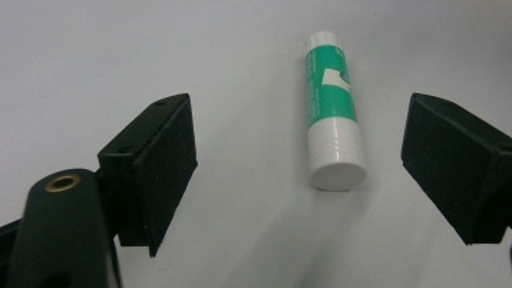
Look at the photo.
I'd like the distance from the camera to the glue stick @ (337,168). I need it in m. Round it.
Roughly 0.14 metres.
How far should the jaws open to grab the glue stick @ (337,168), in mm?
Roughly 22 millimetres.
